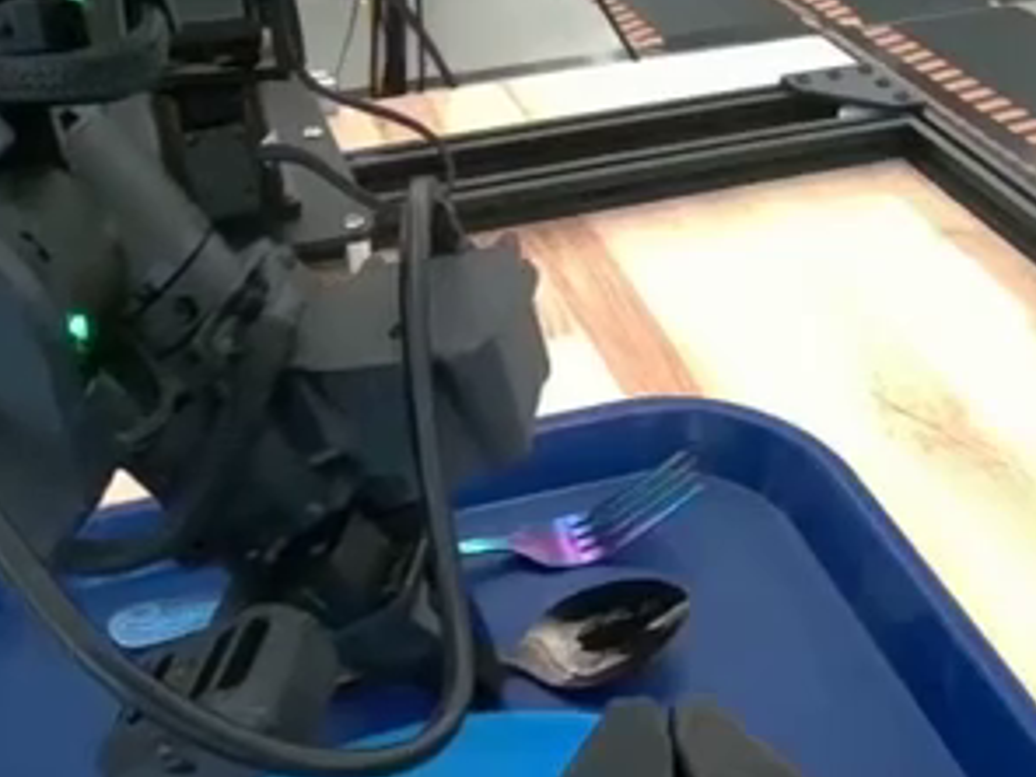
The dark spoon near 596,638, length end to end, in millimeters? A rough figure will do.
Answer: 59mm
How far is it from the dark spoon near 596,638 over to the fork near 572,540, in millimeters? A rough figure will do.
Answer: 51mm
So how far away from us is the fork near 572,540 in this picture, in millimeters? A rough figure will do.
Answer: 406mm
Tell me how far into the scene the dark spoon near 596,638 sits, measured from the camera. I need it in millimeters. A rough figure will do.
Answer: 368mm
